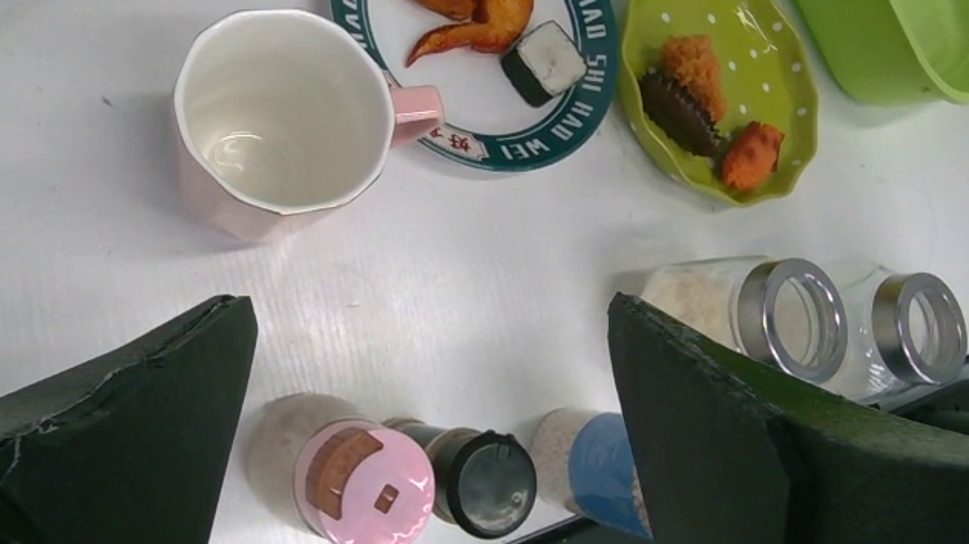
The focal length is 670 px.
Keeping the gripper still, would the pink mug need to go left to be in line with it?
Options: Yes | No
No
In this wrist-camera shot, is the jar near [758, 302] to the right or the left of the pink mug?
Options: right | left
right
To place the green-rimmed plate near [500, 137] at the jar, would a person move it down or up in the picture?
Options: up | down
down
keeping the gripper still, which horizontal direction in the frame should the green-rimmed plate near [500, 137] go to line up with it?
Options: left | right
left
